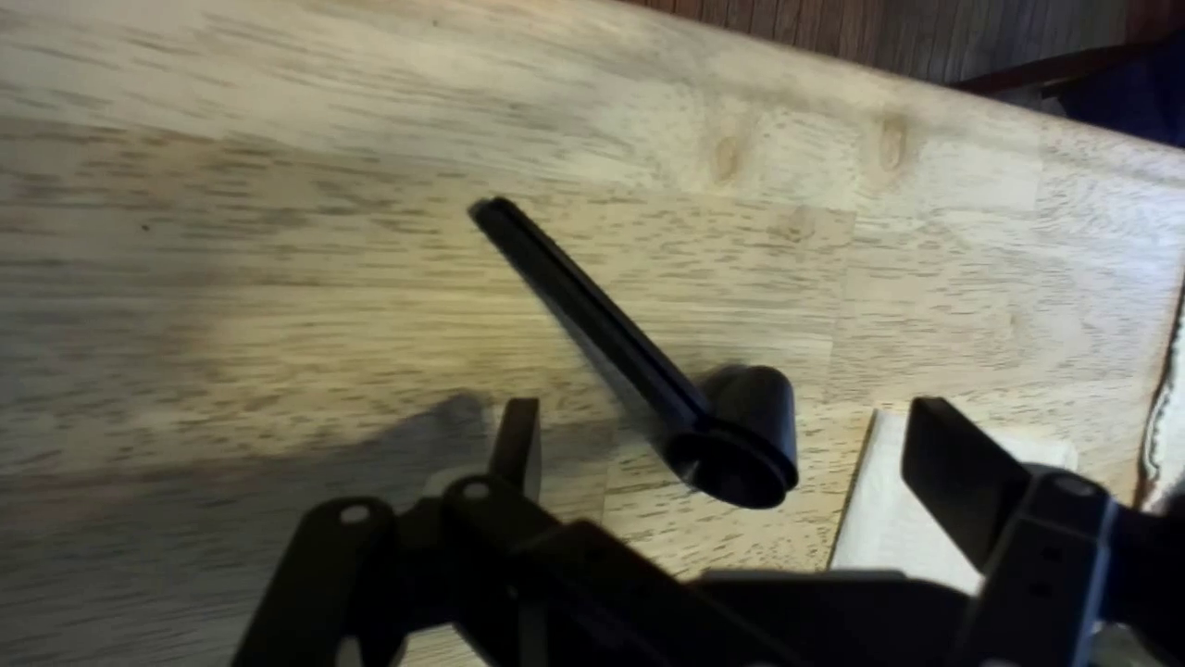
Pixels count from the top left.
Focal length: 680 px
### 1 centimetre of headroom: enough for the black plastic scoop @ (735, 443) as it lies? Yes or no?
No

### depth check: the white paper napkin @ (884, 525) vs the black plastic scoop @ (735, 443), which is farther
The white paper napkin

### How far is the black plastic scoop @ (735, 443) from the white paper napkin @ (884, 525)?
11.4 centimetres

